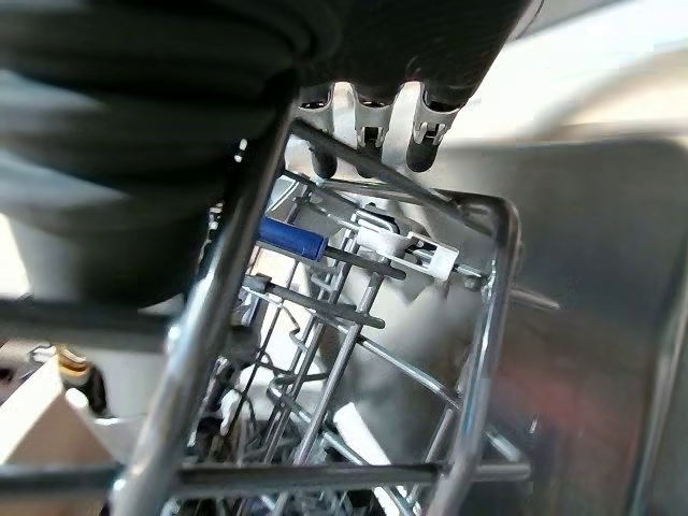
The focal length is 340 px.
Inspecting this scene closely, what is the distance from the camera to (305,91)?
0.097 metres

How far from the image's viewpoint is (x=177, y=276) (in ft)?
0.249

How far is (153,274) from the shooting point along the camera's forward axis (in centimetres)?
7.2

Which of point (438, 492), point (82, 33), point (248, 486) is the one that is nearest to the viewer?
point (82, 33)

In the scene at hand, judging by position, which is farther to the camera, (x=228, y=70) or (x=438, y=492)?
(x=438, y=492)

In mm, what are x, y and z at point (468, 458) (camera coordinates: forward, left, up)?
(122, -50, -66)

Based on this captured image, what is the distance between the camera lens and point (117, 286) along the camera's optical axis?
7.0 cm

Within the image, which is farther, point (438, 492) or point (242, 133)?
point (438, 492)

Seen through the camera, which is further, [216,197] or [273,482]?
[273,482]

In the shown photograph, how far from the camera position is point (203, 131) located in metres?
0.056

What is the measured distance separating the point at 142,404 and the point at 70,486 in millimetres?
24

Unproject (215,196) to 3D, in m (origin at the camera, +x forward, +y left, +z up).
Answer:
(0.067, 0.022, 0.015)

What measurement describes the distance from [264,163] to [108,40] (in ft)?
0.102

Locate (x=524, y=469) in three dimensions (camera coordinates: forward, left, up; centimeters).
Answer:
(15.1, -8.7, -8.6)

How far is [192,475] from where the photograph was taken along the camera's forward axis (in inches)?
3.11

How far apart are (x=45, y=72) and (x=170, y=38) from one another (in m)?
0.017

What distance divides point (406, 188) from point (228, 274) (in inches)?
3.87

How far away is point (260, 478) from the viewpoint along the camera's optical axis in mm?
89

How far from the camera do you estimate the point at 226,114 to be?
5.7 centimetres

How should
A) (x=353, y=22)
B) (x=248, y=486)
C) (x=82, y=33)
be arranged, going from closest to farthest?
(x=82, y=33), (x=353, y=22), (x=248, y=486)

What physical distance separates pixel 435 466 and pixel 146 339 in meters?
0.115

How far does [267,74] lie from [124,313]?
5.0 centimetres

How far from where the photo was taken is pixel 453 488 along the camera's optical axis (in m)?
0.121
